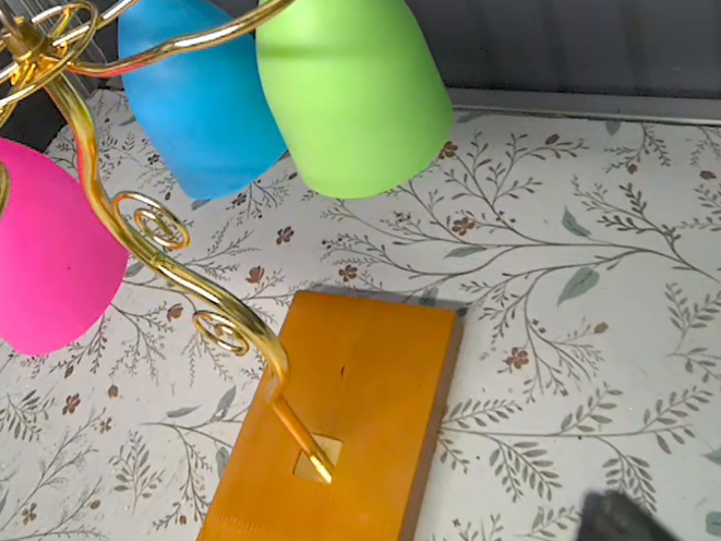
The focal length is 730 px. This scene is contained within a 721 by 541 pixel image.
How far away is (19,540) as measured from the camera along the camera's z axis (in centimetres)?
53.3

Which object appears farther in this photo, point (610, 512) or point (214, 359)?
point (214, 359)

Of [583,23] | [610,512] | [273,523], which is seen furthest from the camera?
[583,23]

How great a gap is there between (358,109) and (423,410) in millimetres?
214

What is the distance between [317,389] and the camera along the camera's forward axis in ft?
1.63

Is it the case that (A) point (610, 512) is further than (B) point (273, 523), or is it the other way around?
(B) point (273, 523)

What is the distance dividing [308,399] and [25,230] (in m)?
0.22

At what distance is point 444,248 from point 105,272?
0.871ft

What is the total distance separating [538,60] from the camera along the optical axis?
60.9cm

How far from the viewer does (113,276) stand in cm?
37.1

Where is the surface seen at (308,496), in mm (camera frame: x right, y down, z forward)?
(-35, 118, 459)

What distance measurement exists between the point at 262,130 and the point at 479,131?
273 millimetres

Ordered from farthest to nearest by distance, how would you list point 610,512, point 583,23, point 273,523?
point 583,23, point 273,523, point 610,512

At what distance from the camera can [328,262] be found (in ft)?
1.91

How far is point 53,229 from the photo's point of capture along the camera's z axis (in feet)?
1.12

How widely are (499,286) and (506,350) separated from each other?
44 millimetres

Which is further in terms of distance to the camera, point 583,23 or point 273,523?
point 583,23

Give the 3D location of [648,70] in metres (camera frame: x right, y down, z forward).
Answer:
(0.211, -0.145, 0.575)

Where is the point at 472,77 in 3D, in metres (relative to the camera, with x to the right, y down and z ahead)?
(0.096, -0.163, 0.657)

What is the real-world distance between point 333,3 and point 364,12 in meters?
0.01

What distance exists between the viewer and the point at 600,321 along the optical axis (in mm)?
484

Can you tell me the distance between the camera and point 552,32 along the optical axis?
1.900ft

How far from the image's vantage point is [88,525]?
521mm
